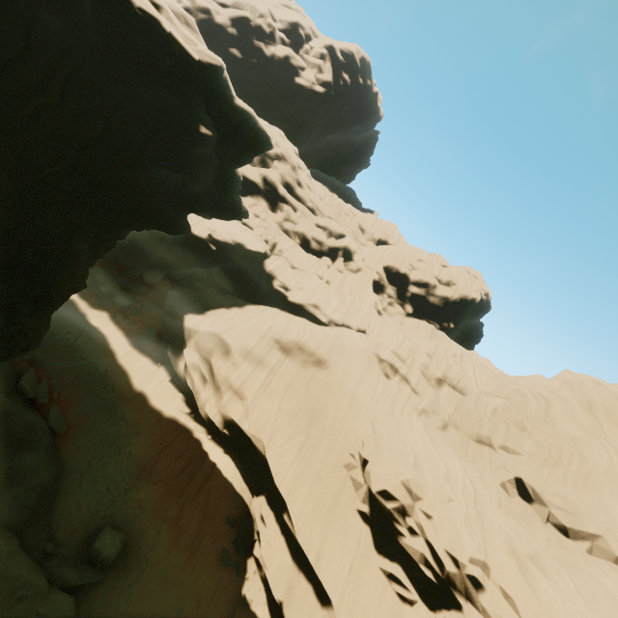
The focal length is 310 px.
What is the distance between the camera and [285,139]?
43406 millimetres

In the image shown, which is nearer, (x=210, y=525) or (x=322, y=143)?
(x=210, y=525)

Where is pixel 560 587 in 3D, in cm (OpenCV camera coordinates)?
(1123, 1243, 1379)

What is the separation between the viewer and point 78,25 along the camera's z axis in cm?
906

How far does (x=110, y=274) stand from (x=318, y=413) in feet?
79.3

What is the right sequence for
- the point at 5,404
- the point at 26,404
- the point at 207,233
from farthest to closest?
the point at 207,233, the point at 26,404, the point at 5,404

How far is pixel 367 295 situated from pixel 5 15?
2912 centimetres

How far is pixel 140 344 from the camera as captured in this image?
1000 inches

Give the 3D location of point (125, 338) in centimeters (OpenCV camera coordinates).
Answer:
(-1505, 241, 2528)

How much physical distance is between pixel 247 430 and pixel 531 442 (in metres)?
18.2

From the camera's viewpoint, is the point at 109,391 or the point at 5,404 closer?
the point at 5,404

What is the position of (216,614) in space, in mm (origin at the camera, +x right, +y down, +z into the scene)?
(-4365, 14465, 14625)

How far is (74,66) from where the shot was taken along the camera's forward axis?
32.7ft

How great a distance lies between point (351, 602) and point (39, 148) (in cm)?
2225

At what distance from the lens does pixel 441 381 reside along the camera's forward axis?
24.0 m

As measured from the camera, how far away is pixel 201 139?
12047 millimetres

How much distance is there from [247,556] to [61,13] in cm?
2389

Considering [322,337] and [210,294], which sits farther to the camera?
[210,294]

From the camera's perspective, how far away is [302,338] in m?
23.5

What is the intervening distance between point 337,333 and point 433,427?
9.61 metres

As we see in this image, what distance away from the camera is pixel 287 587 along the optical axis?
1539cm

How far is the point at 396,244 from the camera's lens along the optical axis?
48.1 meters

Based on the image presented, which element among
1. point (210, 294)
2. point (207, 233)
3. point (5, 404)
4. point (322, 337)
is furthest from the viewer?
point (210, 294)
